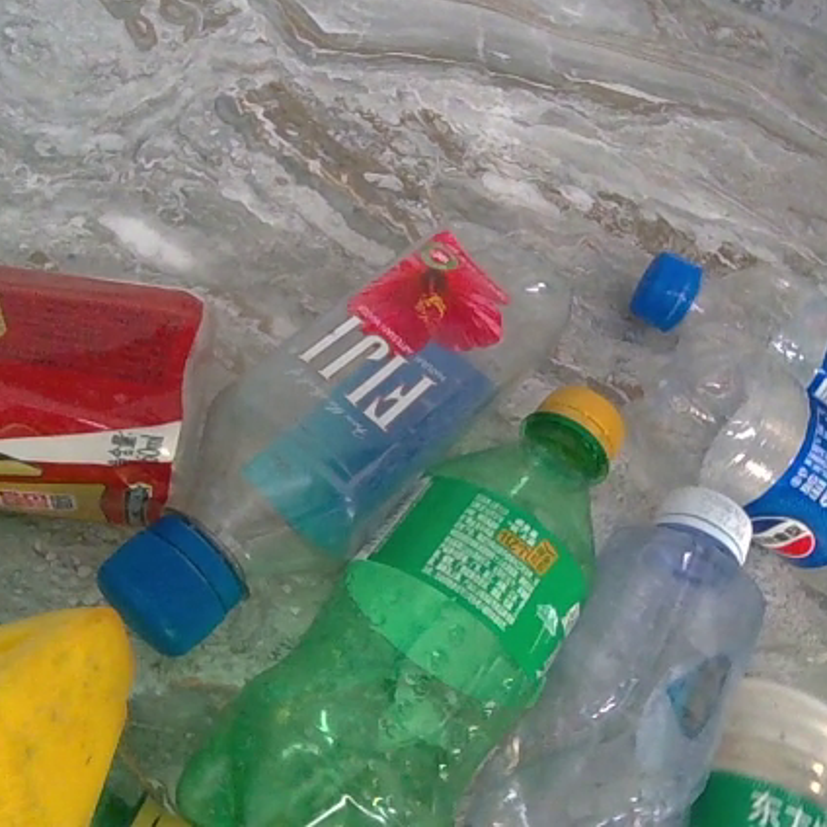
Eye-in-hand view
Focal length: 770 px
Shifting the green bottle seen at (430, 652) which way, right or left in the camera view, would widen the horizontal gap between it and the loose blue cap seen at (664, 289)?
Answer: left
Keeping the loose blue cap seen at (664, 289) visible while masking the Fiji bottle seen at (352, 418), from which side of the image should a card slide in: left or right?
Answer: left
Were the wrist camera rolled upside down about its lens axis, would the green bottle seen at (430, 652) show up to the right or left of the red-labelled bottle seen at (20, 379)?
Answer: left
To get the loose blue cap seen at (664, 289) sharp after focusing on the Fiji bottle seen at (352, 418), would the focus have to move farther out?
Answer: yes
Would a gripper entering from the right border of the photo reach the red-labelled bottle seen at (20, 379) sooner than one entering from the left border?
Answer: no
